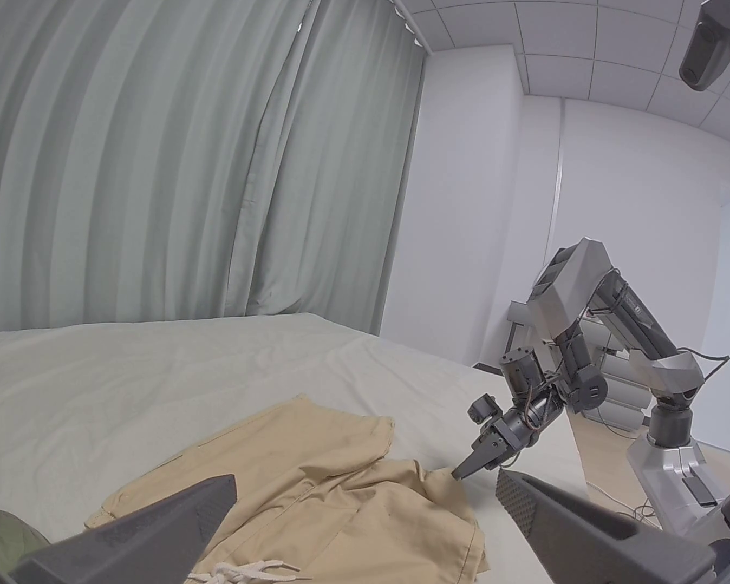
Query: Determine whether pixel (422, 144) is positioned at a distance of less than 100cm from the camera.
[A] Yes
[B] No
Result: B
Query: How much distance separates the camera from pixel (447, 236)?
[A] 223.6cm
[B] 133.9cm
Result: A
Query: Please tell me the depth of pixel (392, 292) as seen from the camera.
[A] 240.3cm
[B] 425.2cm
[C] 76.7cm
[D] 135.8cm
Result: A
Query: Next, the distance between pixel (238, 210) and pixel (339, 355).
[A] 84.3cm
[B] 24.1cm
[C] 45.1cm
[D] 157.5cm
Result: A
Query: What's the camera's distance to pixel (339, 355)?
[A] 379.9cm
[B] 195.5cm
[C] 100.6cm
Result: C
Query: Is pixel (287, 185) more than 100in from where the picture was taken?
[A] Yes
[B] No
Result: B
